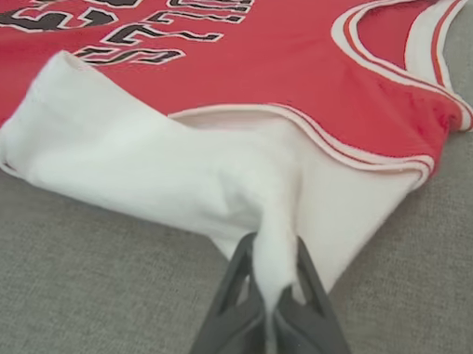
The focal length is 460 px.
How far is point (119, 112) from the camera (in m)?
0.148
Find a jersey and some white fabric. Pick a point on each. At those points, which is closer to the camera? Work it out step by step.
Jersey: at (209, 37), depth ≈ 25.5 cm
White fabric: at (106, 155), depth ≈ 14.5 cm
Comparison: 14.5 < 25.5
Closer: white fabric
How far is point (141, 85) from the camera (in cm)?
21.4
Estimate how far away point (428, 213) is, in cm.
18.0
